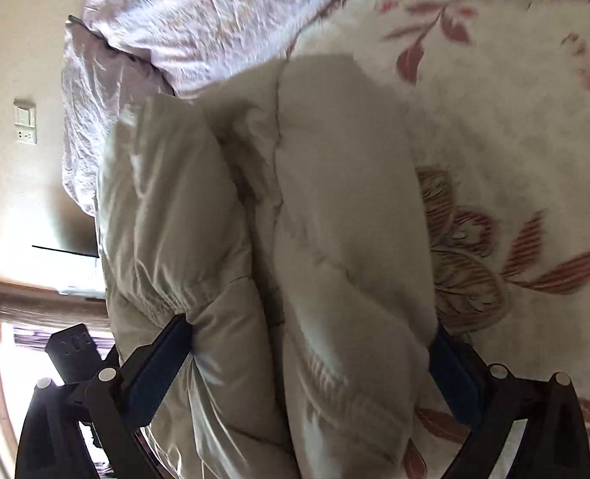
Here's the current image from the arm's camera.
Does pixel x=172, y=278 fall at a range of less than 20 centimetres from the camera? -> Yes
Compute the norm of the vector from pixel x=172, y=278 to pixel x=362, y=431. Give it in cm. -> Approx. 8.3 centimetres
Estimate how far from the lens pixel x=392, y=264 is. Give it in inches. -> Approx. 2.8 inches
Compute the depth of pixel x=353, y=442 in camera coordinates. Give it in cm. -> Approx. 6.3 centimetres
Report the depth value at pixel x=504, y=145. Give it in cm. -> Approx. 8.8 centimetres
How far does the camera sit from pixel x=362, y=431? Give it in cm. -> Approx. 6.4 centimetres
